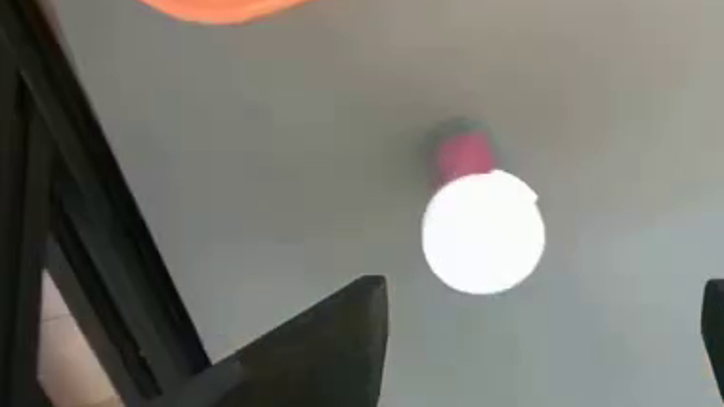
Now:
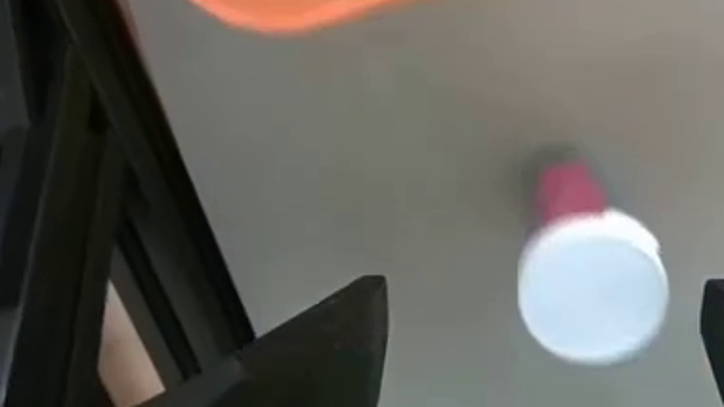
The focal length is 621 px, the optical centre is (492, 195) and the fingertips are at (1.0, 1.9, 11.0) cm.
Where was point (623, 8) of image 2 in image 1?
[513, 0]
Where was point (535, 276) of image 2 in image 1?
[438, 233]
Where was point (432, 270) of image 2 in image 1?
[345, 236]
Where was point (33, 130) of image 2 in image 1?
out of view
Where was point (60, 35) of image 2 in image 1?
out of view
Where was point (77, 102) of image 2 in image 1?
[5, 85]
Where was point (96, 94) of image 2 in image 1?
[22, 79]
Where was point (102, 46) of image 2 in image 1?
[24, 35]
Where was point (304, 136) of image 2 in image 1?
[227, 121]
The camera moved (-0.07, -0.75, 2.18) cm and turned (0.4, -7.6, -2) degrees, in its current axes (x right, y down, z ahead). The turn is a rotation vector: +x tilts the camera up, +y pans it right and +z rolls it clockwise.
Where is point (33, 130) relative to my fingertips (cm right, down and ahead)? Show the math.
Same point in image 1: out of view, so can't triangulate
Depth by eye ≈ 12.5 cm
Right of the camera ≈ -9.4 cm
Down from the camera ≈ -1.3 cm
From the fingertips = (right, down, depth) − fingertips = (-9.4, -1.3, 12.5) − (1.0, 1.9, 11.0) = (-10.4, -3.2, 1.5) cm
Between the fingers? no
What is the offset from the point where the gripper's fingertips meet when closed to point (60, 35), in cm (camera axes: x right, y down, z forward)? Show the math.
Same point in image 1: out of view, so can't triangulate
Depth by eye ≈ 13.8 cm
Right of the camera = (x − centre x) × depth ÷ focal length = (60 − 492) × 13.8 ÷ 621 = -9.6 cm
Down from the camera = (y − centre y) × depth ÷ focal length = (35 − 195) × 13.8 ÷ 621 = -3.6 cm
From the fingertips = (right, down, depth) − fingertips = (-9.6, -3.6, 13.8) − (1.0, 1.9, 11.0) = (-10.6, -5.5, 2.8) cm
Between the fingers? no
